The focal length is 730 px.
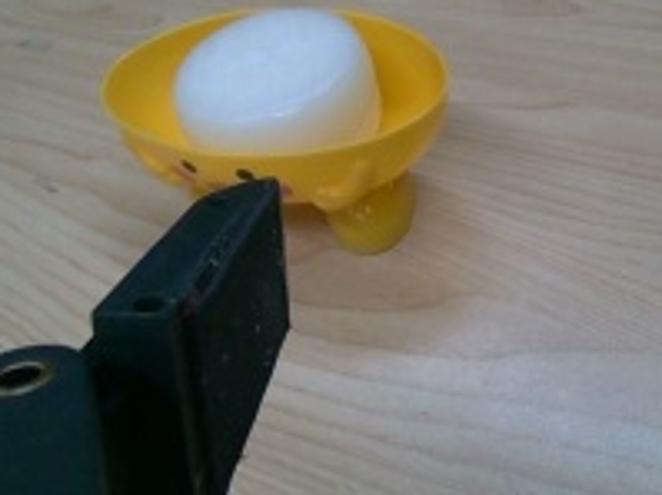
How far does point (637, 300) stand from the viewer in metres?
0.212

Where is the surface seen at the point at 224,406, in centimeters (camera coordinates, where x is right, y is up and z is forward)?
(-1.1, -1.7, 8.2)

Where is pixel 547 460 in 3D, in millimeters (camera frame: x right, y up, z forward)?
(58, -58, 192)

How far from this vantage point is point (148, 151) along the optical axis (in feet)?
0.800

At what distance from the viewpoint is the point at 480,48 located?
310 mm

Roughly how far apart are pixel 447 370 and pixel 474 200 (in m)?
0.068

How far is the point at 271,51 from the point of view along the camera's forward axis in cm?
23.3

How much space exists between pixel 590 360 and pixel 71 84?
29.2cm

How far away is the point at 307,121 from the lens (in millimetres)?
221

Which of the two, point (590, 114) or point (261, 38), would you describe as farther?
point (590, 114)

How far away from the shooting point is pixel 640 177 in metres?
0.240

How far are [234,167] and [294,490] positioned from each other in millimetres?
94

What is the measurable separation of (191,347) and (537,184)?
0.653ft

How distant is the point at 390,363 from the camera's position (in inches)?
8.87

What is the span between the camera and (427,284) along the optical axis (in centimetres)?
23.9

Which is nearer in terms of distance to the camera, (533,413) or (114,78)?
(533,413)

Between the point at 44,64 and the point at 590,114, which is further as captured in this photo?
the point at 44,64
